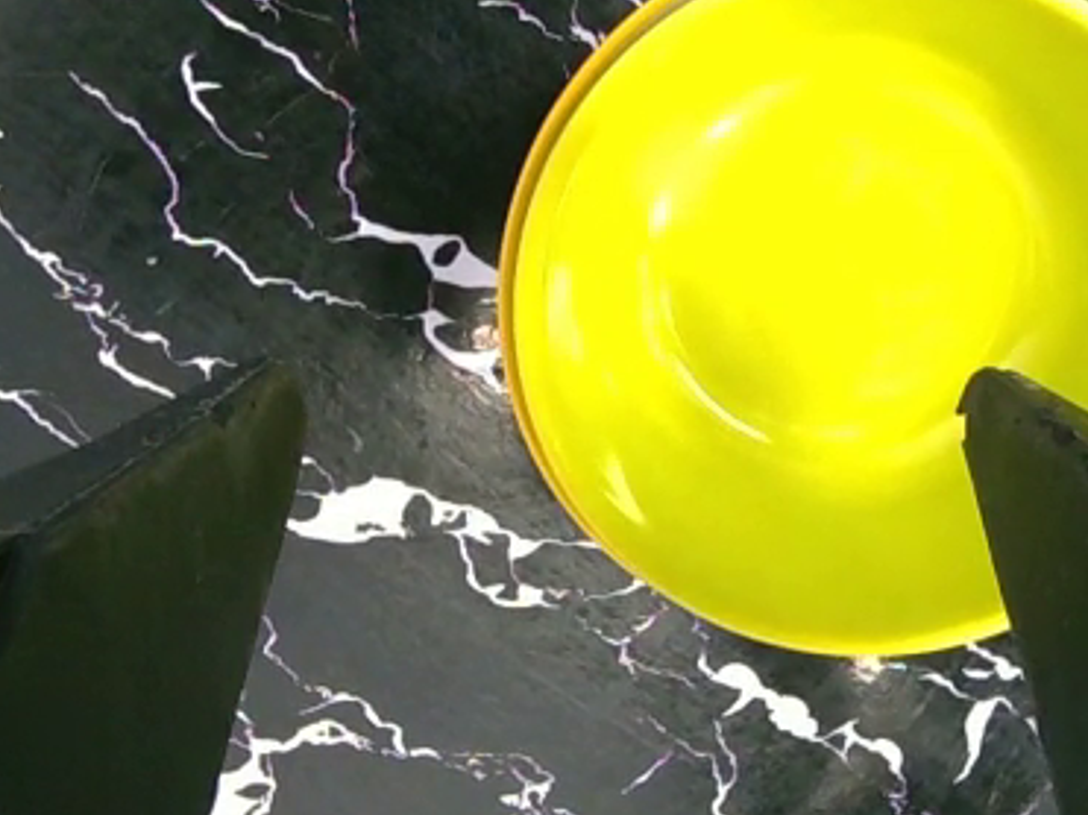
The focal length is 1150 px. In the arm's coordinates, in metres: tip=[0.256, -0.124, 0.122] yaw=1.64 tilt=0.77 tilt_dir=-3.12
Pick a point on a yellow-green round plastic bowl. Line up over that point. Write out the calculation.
Yellow-green round plastic bowl: pixel (869, 277)
Going straight down, the gripper lands at: (627, 324)
Error right in the image: about 0.048 m
Error up in the image: about 0.006 m
Image right, in the arm's axes = (cos(yaw), sin(yaw)) = (cos(1.64), sin(1.64)) = (-0.069, 0.998)
Image up, in the arm's axes = (-sin(yaw), cos(yaw)) = (-0.998, -0.069)
Move = error right * image right + error up * image up = 0.048 * (-0.069, 0.998) + 0.006 * (-0.998, -0.069) = (-0.009, 0.047) m
Goal = tip + move = (0.256, -0.124) + (-0.009, 0.047) = (0.247, -0.077) m
Distance to move = sqrt((-0.009)^2 + 0.047^2) = 0.048 m
Already lined up (within 0.02 m)? 0.048 >= 0.02, so no
